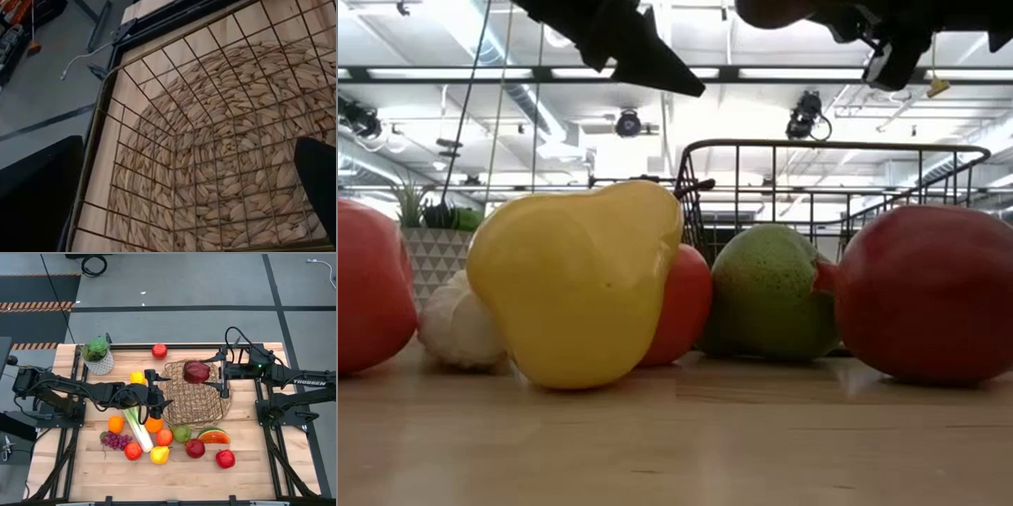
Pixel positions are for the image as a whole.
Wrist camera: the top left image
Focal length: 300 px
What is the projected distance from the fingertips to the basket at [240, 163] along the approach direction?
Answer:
20.0 cm.
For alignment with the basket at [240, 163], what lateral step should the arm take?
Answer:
Right 7.2 cm.
